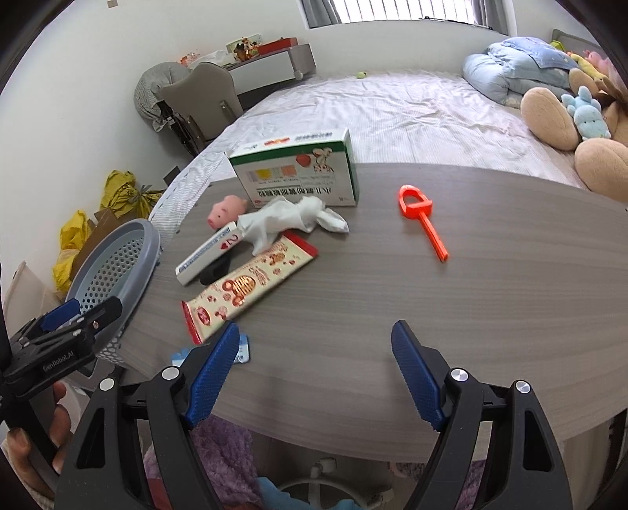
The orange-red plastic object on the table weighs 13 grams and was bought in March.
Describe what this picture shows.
An open gripper with blue pads faces a grey tabletop scattered with small items, including a box, a wrapped packet and an orange-red plastic object, with a bed and plush toys behind.
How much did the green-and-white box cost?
The photo doesn't show what the box cost, so I can't tell.
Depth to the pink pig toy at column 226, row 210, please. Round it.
25 centimetres.
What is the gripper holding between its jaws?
The gripper's jaws are open and not holding anything.
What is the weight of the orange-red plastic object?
13 grams
